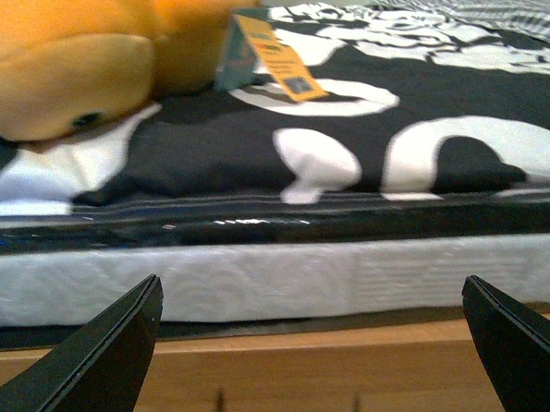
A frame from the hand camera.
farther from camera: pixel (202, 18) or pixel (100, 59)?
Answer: pixel (202, 18)
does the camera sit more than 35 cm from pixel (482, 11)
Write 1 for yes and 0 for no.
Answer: 1
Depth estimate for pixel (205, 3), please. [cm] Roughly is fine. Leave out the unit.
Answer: 21
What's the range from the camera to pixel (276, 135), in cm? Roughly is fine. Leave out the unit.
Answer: 21
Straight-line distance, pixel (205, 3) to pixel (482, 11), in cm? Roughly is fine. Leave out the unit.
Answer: 86
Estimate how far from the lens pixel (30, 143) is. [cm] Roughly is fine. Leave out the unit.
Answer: 20
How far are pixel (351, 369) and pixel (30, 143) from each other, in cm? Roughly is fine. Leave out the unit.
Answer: 22
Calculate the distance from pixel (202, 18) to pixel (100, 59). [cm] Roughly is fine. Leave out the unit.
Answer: 7
